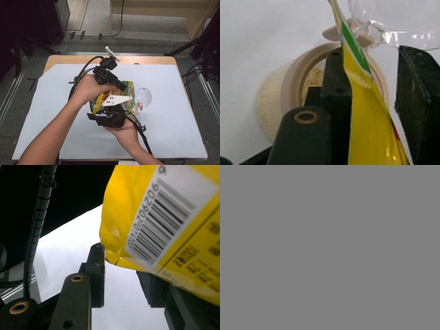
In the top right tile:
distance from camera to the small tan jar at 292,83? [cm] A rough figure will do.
20
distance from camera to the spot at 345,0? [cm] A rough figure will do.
33
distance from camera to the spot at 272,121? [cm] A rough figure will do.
27
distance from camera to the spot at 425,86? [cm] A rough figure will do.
8
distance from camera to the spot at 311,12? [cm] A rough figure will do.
31
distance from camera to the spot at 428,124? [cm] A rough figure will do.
8
